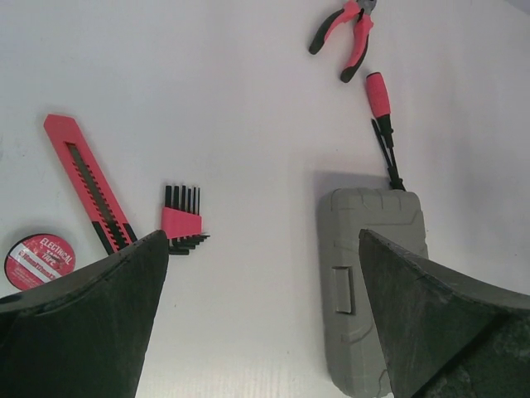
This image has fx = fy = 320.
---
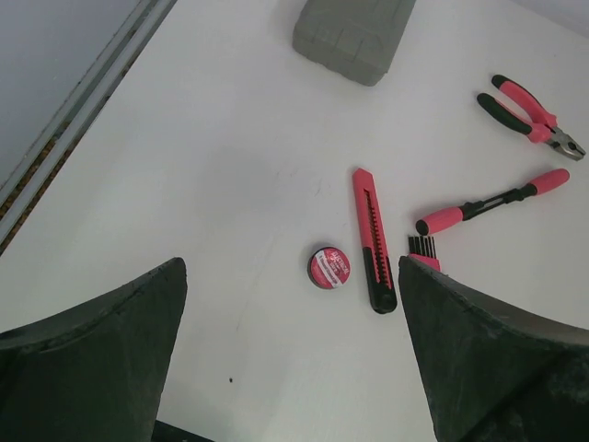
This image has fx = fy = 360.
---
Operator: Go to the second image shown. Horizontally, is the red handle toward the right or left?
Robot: Right
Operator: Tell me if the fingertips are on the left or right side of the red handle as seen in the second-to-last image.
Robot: Left
